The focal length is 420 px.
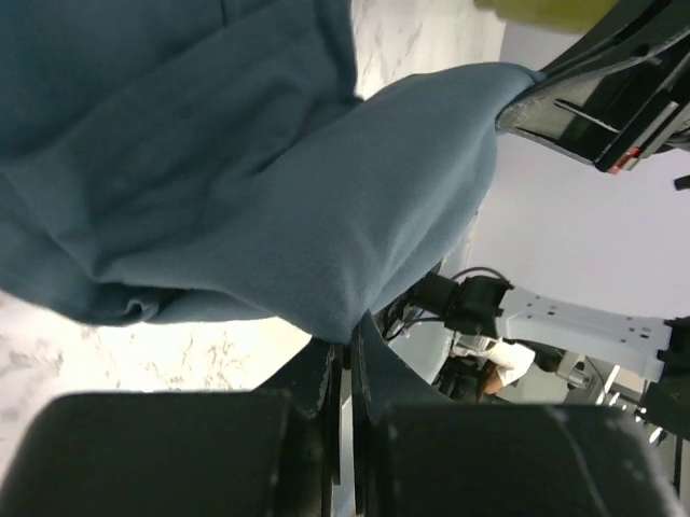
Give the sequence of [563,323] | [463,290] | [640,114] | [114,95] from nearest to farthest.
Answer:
[114,95] < [640,114] < [563,323] < [463,290]

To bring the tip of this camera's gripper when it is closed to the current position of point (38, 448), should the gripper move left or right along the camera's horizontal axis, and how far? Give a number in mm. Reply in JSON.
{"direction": "left", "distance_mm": 22}

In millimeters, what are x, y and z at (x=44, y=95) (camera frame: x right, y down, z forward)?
(-121, -65, 165)

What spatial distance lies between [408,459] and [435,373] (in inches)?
46.88

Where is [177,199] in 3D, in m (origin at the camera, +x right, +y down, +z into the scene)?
(-0.091, -0.032, 0.220)

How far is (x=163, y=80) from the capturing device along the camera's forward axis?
199 mm

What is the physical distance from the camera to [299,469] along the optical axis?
4.6 centimetres

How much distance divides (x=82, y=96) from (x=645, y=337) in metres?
0.582

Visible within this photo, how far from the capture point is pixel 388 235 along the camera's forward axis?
0.146m

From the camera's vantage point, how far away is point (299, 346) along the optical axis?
0.435 meters

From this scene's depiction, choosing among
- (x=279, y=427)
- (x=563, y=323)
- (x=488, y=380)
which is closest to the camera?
(x=279, y=427)

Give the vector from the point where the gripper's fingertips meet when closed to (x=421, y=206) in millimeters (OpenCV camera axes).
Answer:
(28, -39, 12)

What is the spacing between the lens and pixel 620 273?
0.773 meters

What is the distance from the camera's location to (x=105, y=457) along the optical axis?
0.031 m

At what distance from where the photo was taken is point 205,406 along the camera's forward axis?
0.033 meters

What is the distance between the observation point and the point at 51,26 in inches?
6.25

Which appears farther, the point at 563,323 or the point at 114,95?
the point at 563,323

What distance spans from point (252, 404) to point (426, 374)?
1.086 meters

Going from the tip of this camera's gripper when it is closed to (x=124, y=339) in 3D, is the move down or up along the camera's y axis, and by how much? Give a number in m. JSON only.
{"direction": "down", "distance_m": 0.028}

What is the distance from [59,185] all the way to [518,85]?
227 millimetres

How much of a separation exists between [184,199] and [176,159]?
0.068 ft

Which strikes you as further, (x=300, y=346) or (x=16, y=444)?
(x=300, y=346)

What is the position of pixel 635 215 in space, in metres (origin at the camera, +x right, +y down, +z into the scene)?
(0.490, -0.077, 0.721)

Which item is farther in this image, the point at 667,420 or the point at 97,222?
the point at 667,420

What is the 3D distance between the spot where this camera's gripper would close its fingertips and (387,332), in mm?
498

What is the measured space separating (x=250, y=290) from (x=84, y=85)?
12.1 cm

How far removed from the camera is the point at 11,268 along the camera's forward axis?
17.5cm
